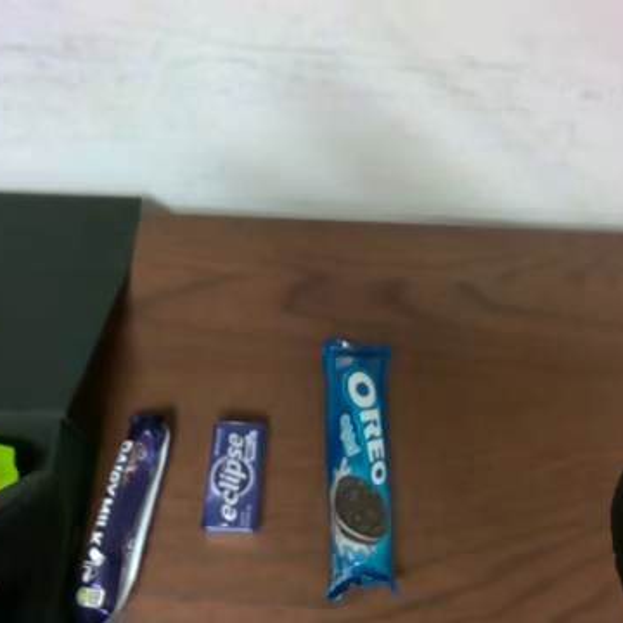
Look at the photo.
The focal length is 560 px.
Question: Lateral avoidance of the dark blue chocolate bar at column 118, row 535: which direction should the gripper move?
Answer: right

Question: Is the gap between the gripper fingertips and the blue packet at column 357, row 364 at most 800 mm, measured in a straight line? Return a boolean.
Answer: true

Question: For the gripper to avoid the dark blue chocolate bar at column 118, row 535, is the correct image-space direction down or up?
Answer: up

